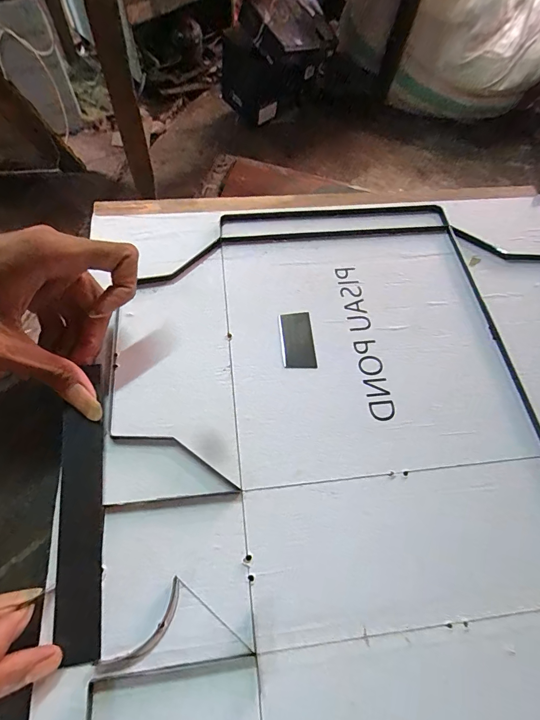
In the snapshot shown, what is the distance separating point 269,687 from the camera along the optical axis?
183 mm

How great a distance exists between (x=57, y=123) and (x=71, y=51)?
0.56 m

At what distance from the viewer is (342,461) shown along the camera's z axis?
239 mm

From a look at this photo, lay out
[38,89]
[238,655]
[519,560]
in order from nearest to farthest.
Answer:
1. [238,655]
2. [519,560]
3. [38,89]

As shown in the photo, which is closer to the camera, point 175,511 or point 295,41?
point 175,511

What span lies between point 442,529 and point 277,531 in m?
0.10

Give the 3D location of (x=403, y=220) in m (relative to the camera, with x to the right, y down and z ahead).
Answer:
(0.120, -0.126, 0.342)

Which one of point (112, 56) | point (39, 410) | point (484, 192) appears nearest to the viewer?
point (39, 410)

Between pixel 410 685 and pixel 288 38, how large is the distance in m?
1.79

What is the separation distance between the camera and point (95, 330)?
0.810ft

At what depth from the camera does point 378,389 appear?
0.26 m

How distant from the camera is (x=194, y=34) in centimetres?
164.5

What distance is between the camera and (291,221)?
0.33m

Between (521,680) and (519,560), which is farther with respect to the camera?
(519,560)

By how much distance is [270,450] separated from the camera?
0.24 metres

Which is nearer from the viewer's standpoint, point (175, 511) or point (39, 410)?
point (175, 511)

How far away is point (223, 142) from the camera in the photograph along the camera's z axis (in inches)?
60.51

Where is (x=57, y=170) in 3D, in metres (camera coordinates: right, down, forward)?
(-0.811, -0.723, 1.448)

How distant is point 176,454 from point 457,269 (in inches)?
10.53

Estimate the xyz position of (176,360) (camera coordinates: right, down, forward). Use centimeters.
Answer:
(-6.6, 0.0, 26.9)

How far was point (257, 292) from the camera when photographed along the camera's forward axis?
0.30 metres

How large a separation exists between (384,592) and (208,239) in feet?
0.92
